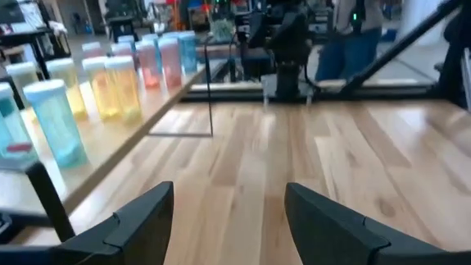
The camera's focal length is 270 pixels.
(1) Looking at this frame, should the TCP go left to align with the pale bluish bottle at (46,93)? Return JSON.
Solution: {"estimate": true}
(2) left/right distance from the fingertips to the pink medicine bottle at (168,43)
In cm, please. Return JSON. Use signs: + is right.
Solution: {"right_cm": -6.9}
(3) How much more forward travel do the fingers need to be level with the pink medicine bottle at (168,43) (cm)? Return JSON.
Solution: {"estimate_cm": 29.2}
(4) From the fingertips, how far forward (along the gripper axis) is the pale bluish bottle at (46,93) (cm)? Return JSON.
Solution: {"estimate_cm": 8.6}
